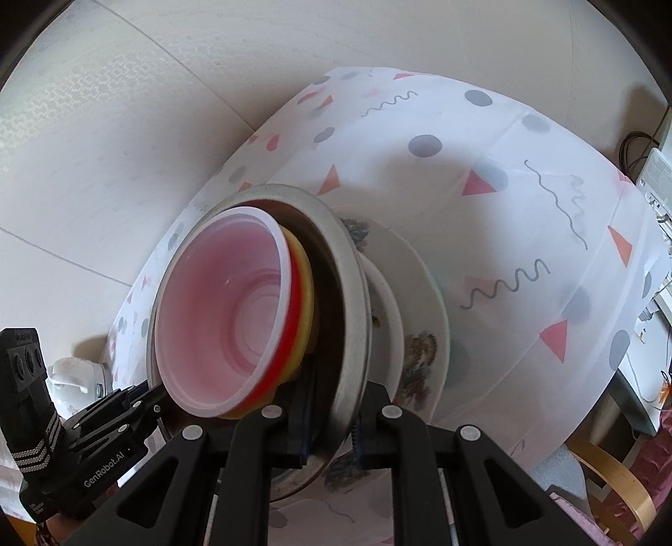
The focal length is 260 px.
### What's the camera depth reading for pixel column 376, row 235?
15.7 centimeters

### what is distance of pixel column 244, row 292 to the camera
16.3 centimeters

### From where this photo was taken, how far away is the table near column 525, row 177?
15.2 centimeters

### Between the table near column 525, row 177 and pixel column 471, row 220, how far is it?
7.0 centimeters

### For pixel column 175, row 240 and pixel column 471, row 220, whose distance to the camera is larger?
pixel column 175, row 240

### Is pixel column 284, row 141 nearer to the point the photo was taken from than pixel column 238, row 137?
yes

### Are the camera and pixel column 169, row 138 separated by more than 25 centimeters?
yes

